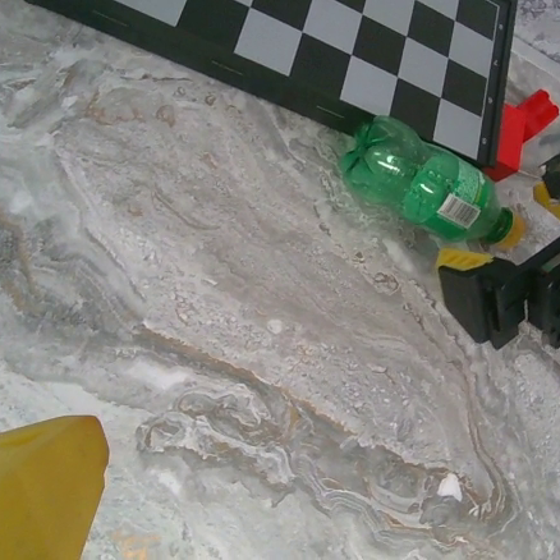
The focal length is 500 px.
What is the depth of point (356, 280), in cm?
38.1
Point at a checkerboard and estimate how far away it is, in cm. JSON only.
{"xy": [345, 35], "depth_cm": 37.7}
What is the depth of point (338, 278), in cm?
37.6
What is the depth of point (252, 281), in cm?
35.1
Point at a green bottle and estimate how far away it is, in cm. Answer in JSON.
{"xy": [396, 170], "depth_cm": 34.6}
